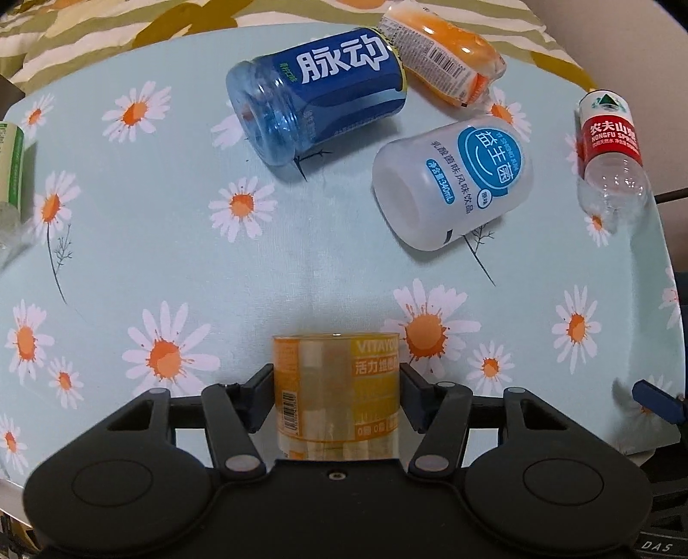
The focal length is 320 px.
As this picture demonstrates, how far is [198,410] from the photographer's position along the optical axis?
3.80 inches

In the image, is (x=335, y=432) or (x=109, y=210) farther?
(x=109, y=210)

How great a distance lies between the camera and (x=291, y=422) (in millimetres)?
122

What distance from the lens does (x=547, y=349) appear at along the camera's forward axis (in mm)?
193

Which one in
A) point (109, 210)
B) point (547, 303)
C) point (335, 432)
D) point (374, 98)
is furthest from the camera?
point (547, 303)

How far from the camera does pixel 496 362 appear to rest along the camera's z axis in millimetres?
187

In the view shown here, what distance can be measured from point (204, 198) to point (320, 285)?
3.49 inches

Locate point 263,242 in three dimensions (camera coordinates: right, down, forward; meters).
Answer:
(-0.042, -0.031, 0.177)

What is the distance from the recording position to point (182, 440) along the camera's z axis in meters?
0.161

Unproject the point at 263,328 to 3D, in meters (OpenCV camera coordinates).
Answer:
(-0.041, 0.017, 0.174)

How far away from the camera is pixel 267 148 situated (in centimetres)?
15.2

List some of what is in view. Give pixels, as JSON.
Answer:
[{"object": "yellow-labelled clear cup", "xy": [335, 386]}]

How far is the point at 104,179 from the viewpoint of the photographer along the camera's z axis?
16.9cm

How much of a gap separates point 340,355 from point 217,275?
0.095 meters

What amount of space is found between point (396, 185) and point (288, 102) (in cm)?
6.6

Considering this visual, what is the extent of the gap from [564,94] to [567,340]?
0.257 m

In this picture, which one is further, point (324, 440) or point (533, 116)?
point (533, 116)

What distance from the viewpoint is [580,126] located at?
0.719ft
